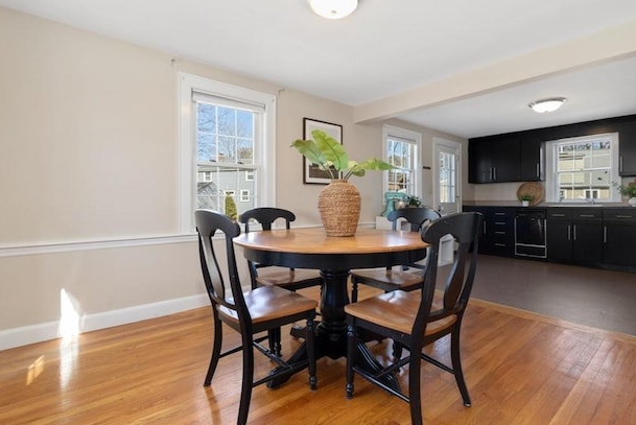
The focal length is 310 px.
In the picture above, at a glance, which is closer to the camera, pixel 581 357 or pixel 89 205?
pixel 581 357

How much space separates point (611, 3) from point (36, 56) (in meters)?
3.98

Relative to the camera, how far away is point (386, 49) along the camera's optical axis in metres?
2.76

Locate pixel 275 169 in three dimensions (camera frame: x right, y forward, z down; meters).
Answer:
(-0.48, 3.54, -0.48)

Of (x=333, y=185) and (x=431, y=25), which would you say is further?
(x=431, y=25)

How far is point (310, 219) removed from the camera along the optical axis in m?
3.90

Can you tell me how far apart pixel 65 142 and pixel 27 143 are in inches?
8.2

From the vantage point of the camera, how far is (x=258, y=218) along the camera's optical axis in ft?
8.50

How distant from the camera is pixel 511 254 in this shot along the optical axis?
18.9 ft

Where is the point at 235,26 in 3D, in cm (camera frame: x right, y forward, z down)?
(-63, 240, -141)

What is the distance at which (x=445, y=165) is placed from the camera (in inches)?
240

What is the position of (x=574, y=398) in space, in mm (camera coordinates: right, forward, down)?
(1310, 1576, 947)

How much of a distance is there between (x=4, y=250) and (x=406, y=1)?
126 inches

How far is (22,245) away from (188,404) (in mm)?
1742

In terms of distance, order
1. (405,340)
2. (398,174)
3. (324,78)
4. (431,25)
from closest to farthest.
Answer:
1. (405,340)
2. (431,25)
3. (324,78)
4. (398,174)

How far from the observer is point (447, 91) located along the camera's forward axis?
3348 millimetres

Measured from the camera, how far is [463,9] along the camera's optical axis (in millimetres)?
2171

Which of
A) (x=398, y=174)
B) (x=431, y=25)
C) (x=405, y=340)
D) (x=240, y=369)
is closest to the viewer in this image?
(x=405, y=340)

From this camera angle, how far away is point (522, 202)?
19.5 ft

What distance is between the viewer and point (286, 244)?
1.56 metres

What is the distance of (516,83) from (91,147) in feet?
12.1

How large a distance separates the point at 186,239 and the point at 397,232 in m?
1.95
